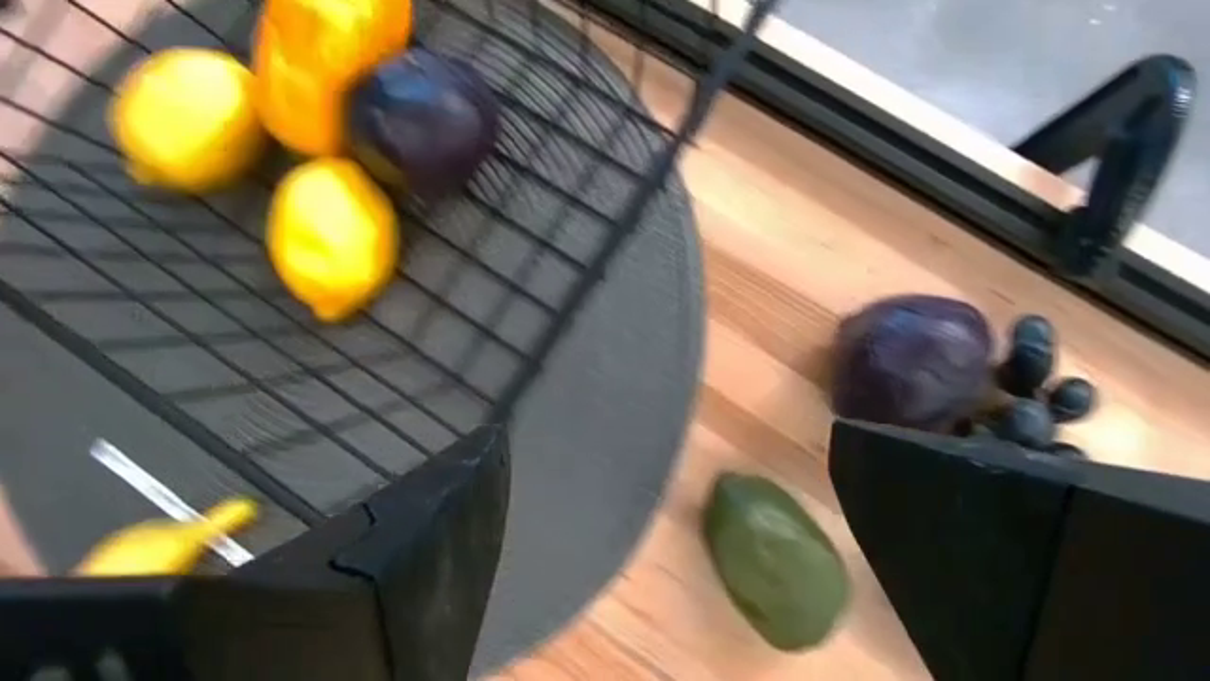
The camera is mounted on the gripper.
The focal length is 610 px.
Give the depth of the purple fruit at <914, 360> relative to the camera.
8.9in.

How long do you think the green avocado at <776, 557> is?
2.8in.

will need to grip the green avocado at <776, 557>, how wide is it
1.8in.

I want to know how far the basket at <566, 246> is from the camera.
11.7in.

